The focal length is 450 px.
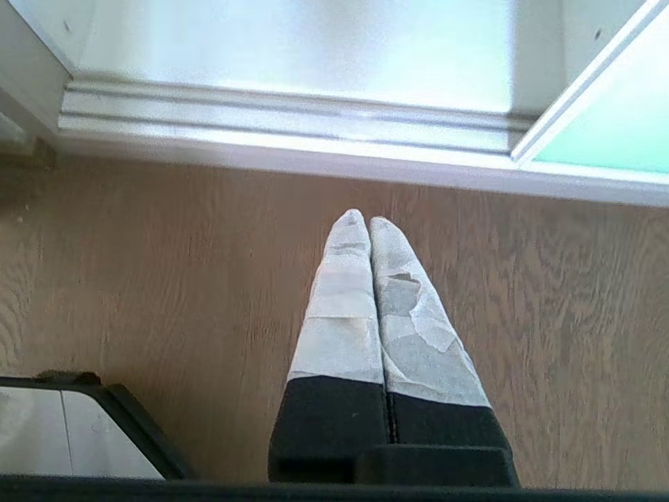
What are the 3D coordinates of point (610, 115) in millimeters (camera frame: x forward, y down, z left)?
(545, -163, -332)

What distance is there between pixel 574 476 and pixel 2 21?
1003mm

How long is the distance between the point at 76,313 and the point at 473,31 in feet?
2.535

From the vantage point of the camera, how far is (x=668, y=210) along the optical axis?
0.778 meters

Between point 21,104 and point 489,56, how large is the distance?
2.286 feet

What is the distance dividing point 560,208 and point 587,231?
5.8cm

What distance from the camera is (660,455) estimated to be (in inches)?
26.51

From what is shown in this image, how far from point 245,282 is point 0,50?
44.3 cm

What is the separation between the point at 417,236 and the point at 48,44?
619mm

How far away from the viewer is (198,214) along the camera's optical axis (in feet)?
2.373

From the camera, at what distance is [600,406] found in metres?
0.687

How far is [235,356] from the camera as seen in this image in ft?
2.202

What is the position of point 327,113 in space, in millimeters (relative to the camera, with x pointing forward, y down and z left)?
(694, -212, 12)

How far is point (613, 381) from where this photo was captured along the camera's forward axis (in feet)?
2.291

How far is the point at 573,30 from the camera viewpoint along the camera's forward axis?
69.8cm

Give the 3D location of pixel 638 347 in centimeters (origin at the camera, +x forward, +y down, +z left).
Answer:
(71.4, 15.3, -48.0)

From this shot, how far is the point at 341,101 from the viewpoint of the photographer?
700 mm

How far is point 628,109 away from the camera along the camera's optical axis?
1.738 ft
